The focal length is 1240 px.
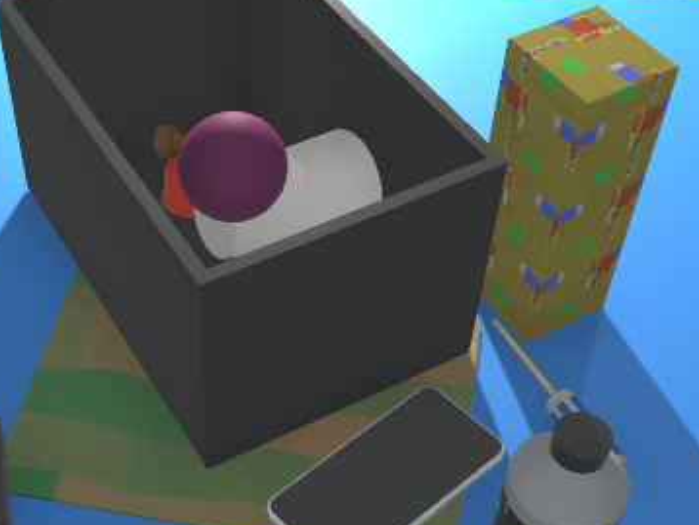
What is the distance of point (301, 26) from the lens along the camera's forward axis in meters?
0.88

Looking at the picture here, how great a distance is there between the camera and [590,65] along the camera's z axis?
0.74m

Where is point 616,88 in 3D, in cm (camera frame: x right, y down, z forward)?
(14.9, -9.7, 72.5)

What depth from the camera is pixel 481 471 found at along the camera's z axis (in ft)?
2.55

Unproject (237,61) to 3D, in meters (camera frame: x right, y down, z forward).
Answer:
(-0.088, -0.156, 0.969)

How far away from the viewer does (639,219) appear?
3.138 feet

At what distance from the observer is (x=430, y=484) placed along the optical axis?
0.77 m

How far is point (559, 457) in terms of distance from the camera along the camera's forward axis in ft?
2.13

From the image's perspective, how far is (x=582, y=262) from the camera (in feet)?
2.73

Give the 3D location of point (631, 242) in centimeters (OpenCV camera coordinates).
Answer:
(20.5, -1.4, 93.9)

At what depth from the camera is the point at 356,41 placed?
0.82 metres

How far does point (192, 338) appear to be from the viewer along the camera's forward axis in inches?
27.42
